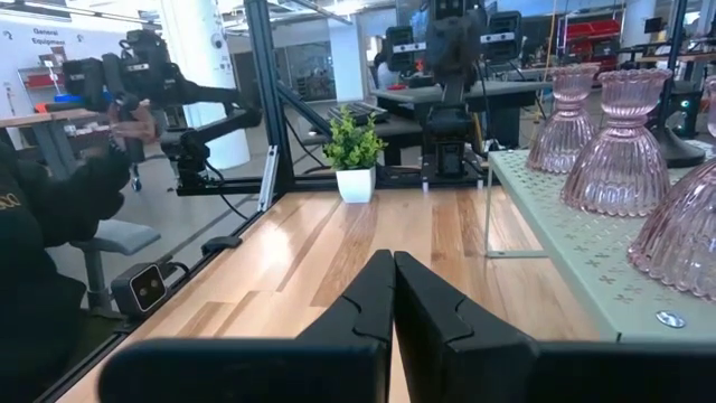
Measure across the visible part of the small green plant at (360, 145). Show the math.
Physical size ≈ 8.8 cm
Opposite edges: (332, 135), (378, 152)
Size in pixels = √((378 − 332)² + (152 − 135)²) = 49 px
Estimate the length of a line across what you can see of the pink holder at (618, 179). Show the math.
Physical size ≈ 9.4 cm
Opposite edges: (614, 215), (617, 71)
Size in pixels = √((617 − 614)² + (215 − 71)²) = 144 px
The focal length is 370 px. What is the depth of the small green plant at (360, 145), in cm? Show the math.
Depth = focal length × physical size / size in pixels = 370 × 8.8 / 49 = 66.4 cm
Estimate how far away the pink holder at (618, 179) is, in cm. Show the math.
Depth = focal length × physical size / size in pixels = 370 × 9.4 / 144 = 24.2 cm
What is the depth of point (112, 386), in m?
0.037
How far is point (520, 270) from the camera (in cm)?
43.6
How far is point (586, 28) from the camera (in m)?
4.586
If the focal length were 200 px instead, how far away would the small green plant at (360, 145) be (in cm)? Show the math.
Depth = focal length × physical size / size in pixels = 200 × 8.8 / 49 = 35.9 cm
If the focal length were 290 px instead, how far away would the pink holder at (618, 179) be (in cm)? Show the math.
Depth = focal length × physical size / size in pixels = 290 × 9.4 / 144 = 18.9 cm
